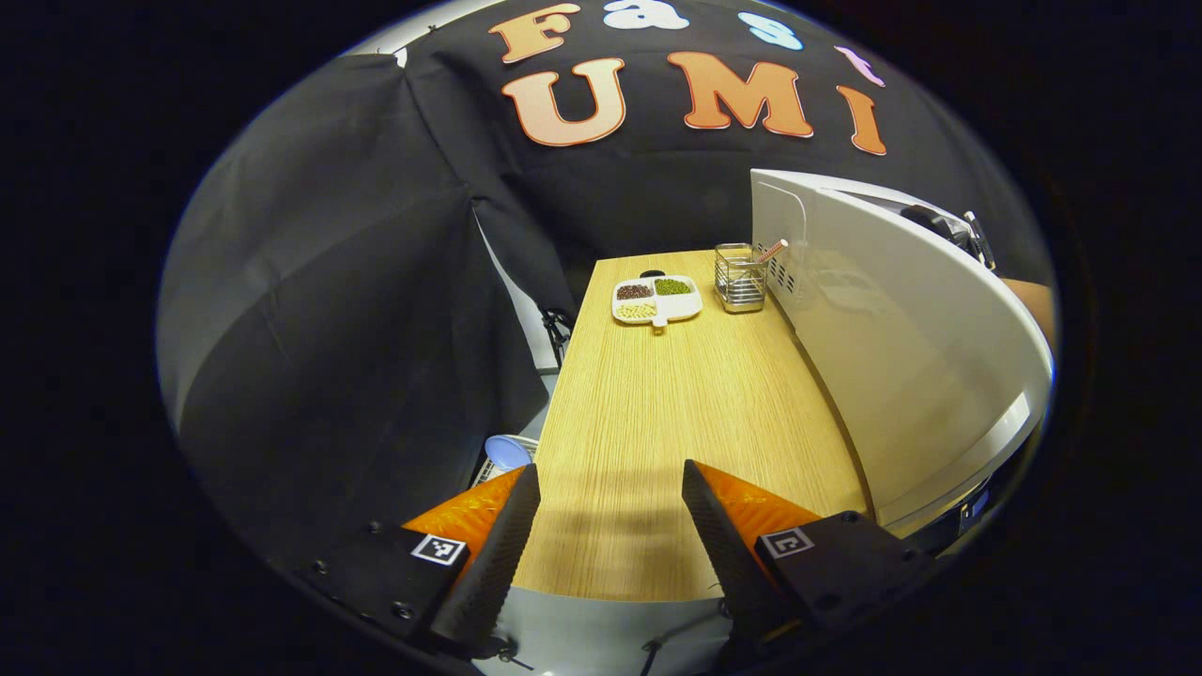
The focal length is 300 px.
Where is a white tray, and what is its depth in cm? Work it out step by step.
Location: (678, 306)
Edges: (612, 307), (699, 297)
Apparent size = √((699 - 612)² + (307 - 297)²) = 88 px
Real size ≈ 16.6 cm
Depth = focal length · real size / apparent size = 300 · 16.6 / 88 = 56.6 cm
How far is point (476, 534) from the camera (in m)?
0.08
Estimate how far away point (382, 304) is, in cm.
45.2
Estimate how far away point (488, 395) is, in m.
0.85
